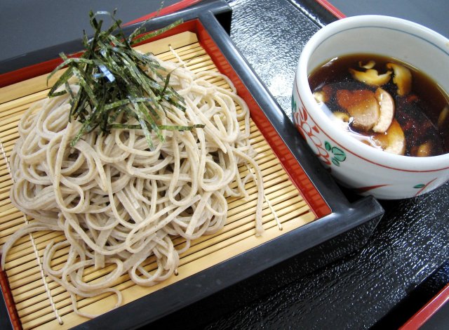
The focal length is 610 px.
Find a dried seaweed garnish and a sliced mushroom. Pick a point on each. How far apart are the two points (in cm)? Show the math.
Dried seaweed garnish: pixel (118, 83), depth ≈ 32.7 cm
Sliced mushroom: pixel (384, 110), depth ≈ 35.1 cm
Gap across the image ≈ 14.9 cm
Depth gap = 35.1 - 32.7 = 2.4 cm
Total distance = √(gap across the image² + depth gap²) = √(14.9² + 2.4²) = 15.1 cm
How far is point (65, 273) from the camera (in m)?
0.315
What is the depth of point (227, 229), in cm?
33.7
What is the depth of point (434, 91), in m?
0.355
